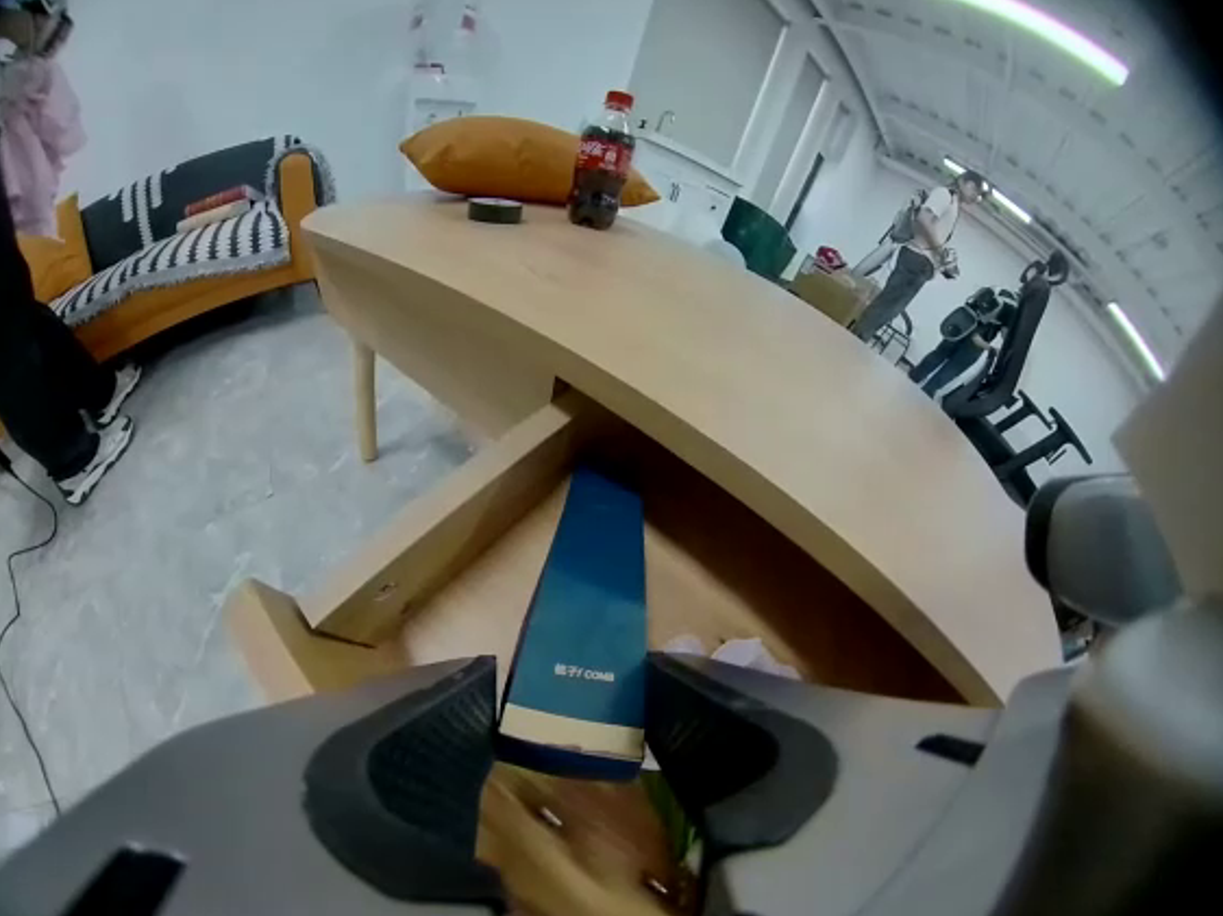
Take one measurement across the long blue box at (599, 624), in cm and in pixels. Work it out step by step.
Physical size ≈ 4.0 cm
Edge pixels: (523, 621), (647, 626)
Size in the image = sqrt((647 - 523)^2 + (626 - 621)^2) = 124 px
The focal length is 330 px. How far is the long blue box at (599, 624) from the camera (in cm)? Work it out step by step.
Depth = focal length * physical size / size in the image = 330 * 4.0 / 124 = 10.6 cm
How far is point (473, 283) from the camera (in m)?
0.151
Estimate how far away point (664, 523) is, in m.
0.201
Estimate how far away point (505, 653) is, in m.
0.152
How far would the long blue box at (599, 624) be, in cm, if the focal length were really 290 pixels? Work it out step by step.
Depth = focal length * physical size / size in the image = 290 * 4.0 / 124 = 9.4 cm
